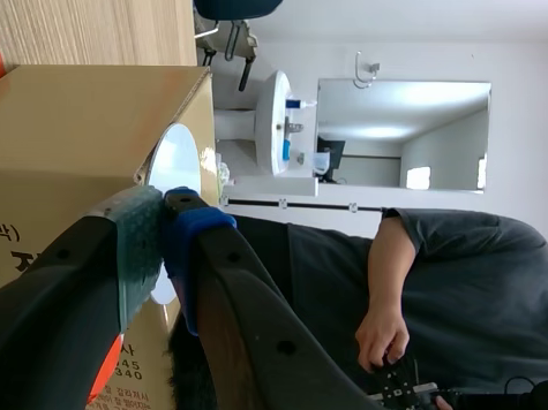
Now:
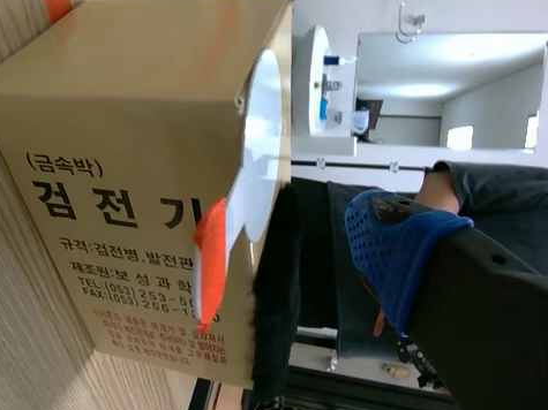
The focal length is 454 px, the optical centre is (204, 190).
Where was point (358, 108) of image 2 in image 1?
[319, 150]
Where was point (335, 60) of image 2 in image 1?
[296, 103]
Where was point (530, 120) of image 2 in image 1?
[480, 162]
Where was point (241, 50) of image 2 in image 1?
[151, 124]
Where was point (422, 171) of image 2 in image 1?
[380, 211]
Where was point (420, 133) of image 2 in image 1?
[381, 172]
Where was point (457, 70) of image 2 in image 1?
[412, 114]
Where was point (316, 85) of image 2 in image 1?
[279, 127]
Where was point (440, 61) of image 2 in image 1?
[395, 106]
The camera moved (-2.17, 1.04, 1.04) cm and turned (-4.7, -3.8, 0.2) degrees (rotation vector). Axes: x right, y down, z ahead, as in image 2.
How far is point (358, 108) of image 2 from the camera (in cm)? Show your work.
Match in image 1: (319, 150)
Lens distortion: small
With the camera's turn undone = (319, 150) rotated by (4.7, 3.8, -0.2) degrees = (353, 110)
Shift in x = 353 - 358 = -5 px, too small to triangulate
Depth by eye: about 241.5 cm
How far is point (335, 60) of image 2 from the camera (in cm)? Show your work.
Match in image 1: (296, 103)
Lens distortion: small
With the camera's turn undone = (296, 103) rotated by (4.7, 3.8, -0.2) degrees = (330, 62)
Shift in x = 330 - 335 = -5 px, too small to triangulate
Depth by eye: about 232.1 cm
